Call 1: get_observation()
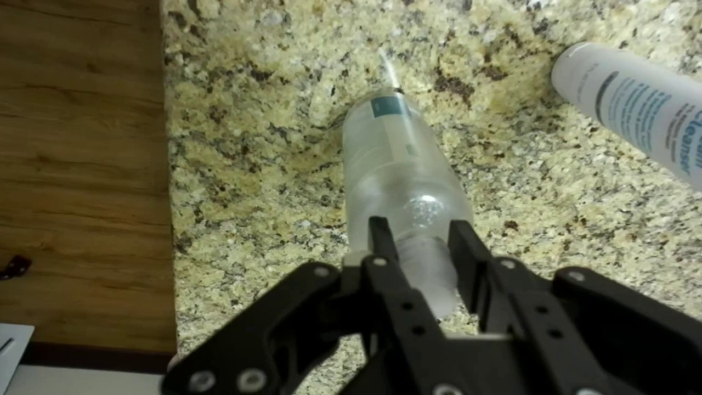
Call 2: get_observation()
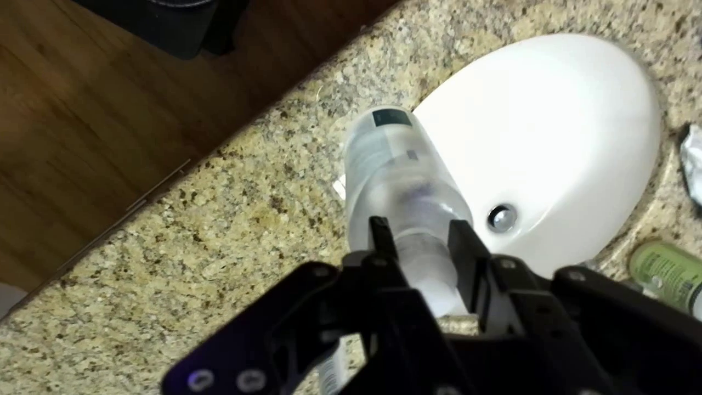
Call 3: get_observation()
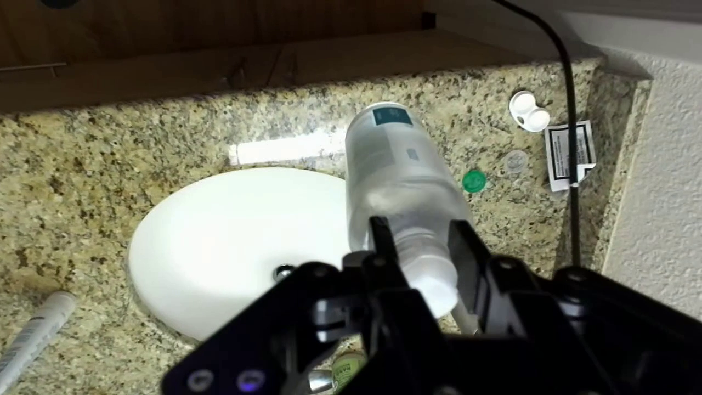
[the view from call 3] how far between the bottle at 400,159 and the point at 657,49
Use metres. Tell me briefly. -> Best guess: 0.351m.
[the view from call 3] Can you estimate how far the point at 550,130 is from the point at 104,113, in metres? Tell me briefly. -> They're about 0.554m apart.
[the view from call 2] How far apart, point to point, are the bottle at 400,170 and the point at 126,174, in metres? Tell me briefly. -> It comes to 1.411m.
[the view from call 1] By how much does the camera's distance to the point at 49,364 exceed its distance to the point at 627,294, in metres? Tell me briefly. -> The point at 49,364 is 1.588m farther back.
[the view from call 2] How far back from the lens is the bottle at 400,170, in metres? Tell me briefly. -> Estimated at 0.194m.
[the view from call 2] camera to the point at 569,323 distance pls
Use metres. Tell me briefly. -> I'd estimate 0.093m.
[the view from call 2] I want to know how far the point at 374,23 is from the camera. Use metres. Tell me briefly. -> 0.442m or so.
